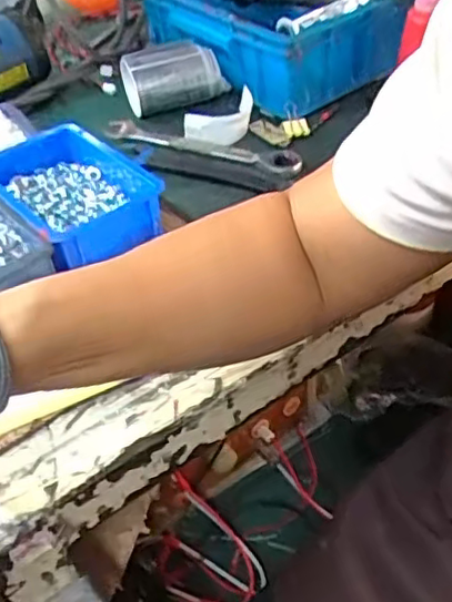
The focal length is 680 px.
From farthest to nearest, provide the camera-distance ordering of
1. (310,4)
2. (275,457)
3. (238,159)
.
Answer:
(275,457) > (310,4) > (238,159)

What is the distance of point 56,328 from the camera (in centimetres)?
28.6

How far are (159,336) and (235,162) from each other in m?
0.346

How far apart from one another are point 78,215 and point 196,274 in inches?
9.28

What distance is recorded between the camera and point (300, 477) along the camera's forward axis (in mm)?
868

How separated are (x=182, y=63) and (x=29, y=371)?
0.514 m

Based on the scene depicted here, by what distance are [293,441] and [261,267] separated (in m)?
0.591

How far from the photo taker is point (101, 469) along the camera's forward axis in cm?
39.8

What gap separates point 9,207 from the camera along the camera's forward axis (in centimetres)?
52.8

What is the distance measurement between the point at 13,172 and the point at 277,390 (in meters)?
0.288

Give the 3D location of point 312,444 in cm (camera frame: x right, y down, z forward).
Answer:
(11.7, 19.4, 90.2)

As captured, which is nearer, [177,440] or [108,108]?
[177,440]

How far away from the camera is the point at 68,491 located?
0.390m

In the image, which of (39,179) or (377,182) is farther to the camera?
(39,179)

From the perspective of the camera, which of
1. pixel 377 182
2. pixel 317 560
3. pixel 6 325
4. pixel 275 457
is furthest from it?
pixel 275 457

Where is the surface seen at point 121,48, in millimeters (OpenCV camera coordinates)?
(-120, -293, 820)

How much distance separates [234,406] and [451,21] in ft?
0.855

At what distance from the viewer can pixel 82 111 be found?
0.795 m

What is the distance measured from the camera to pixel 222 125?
26.20 inches

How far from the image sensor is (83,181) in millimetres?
581

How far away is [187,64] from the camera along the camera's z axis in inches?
28.30

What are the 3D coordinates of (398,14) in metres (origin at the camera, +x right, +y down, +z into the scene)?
(0.183, -0.302, 0.724)

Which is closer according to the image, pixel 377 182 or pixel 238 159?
pixel 377 182
